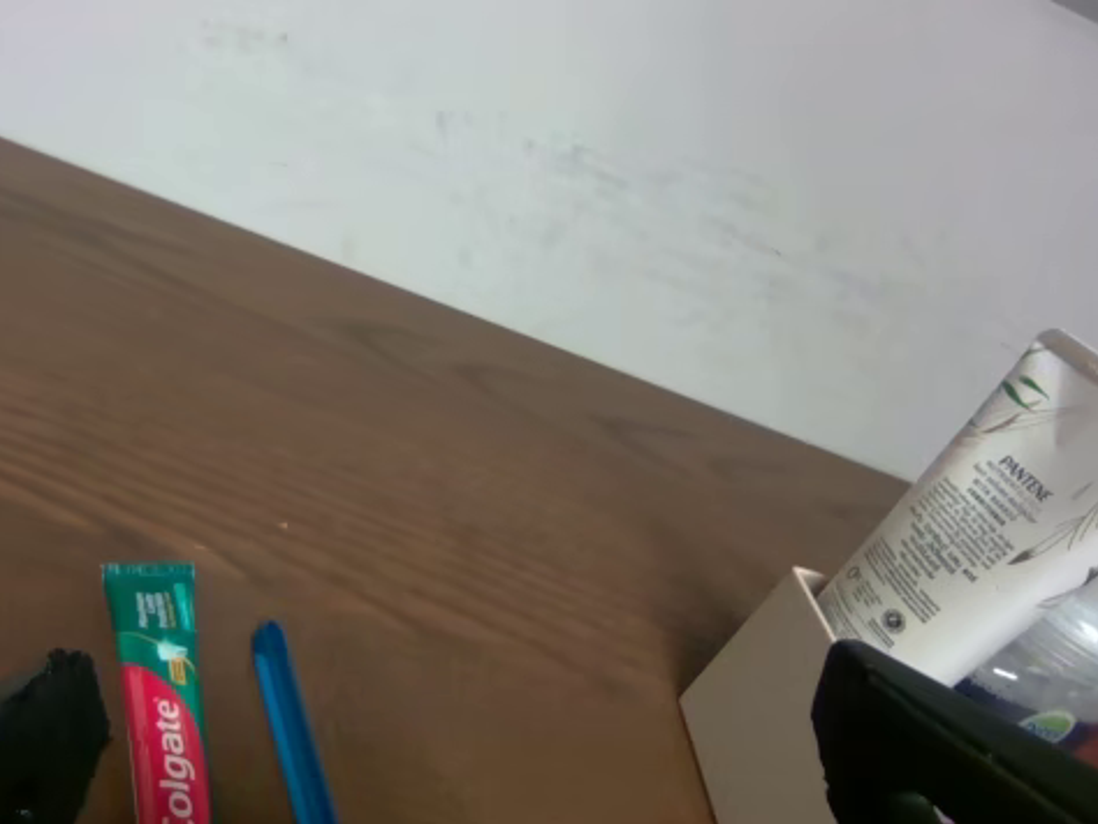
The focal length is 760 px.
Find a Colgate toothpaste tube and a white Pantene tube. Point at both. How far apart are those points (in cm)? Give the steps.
Colgate toothpaste tube: at (149, 589), depth ≈ 28.3 cm
White Pantene tube: at (1045, 494), depth ≈ 24.2 cm
Offset in the image plane ≈ 30.9 cm
Depth offset = 28.3 - 24.2 = 4.1 cm
Distance = sqrt(offset in the image plane^2 + depth offset^2) = sqrt(30.9^2 + 4.1^2) = 31.2 cm
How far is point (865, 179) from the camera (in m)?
0.55
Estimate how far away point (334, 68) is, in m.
0.54
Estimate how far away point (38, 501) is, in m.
0.31
